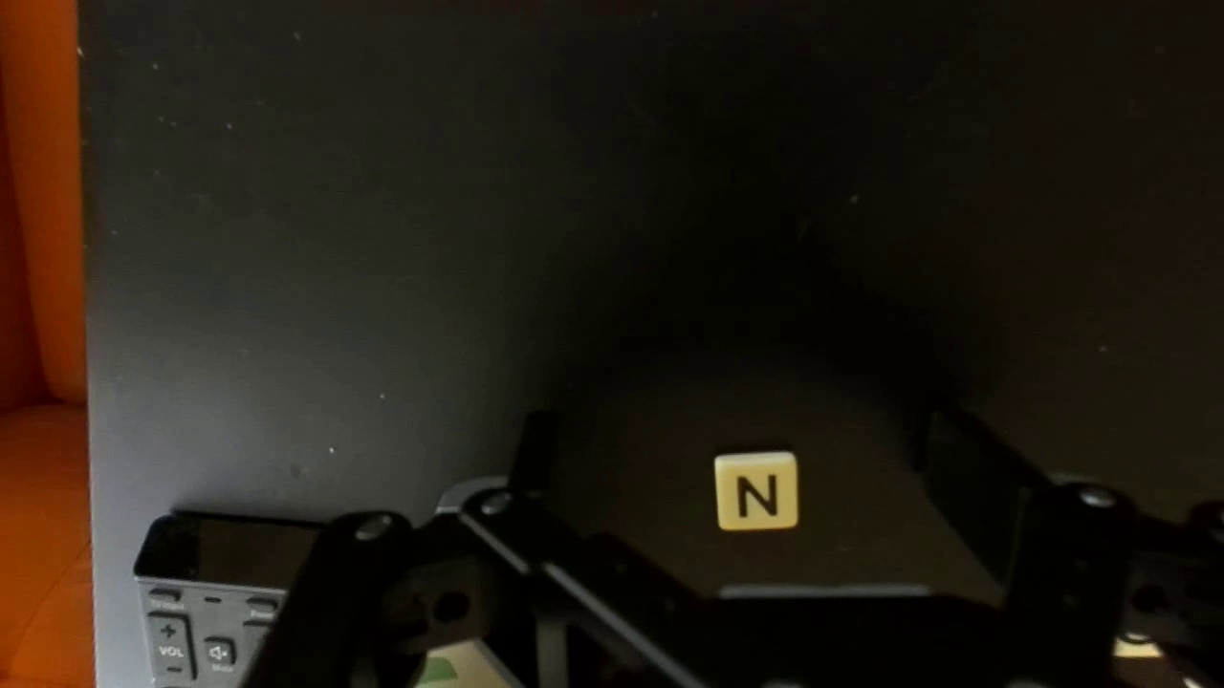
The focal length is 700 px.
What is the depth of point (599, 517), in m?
0.177
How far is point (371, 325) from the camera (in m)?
0.164
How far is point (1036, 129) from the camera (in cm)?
13.8
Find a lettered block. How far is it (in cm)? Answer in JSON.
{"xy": [754, 476], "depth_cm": 16.9}
